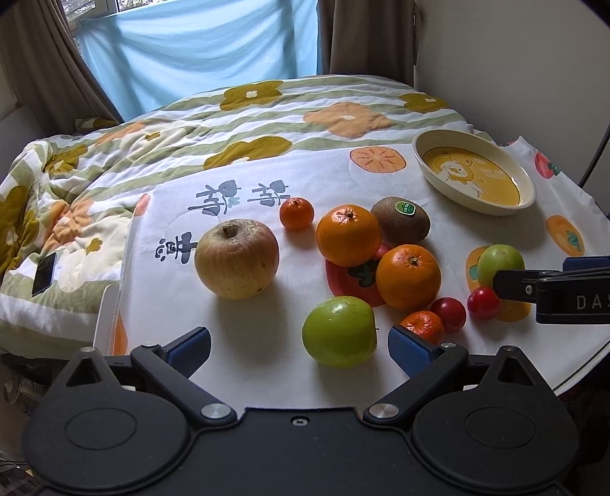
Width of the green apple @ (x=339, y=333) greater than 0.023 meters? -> Yep
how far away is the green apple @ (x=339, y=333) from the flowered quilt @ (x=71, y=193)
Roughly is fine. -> Approx. 1.04 meters
